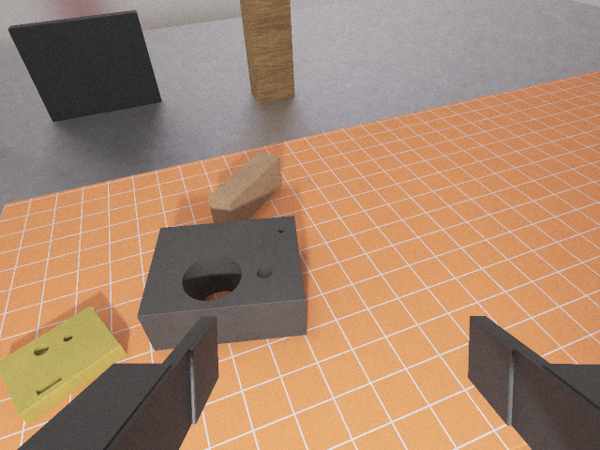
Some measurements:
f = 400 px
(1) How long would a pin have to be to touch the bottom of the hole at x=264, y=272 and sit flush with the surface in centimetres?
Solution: 0.4 centimetres
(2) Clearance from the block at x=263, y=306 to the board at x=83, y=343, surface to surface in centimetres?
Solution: 2.5 centimetres
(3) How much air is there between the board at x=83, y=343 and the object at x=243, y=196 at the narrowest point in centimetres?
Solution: 16.4 centimetres
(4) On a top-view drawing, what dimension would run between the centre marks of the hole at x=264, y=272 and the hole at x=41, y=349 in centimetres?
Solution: 20.6 centimetres
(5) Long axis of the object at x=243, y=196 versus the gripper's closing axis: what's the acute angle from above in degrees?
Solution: 62°
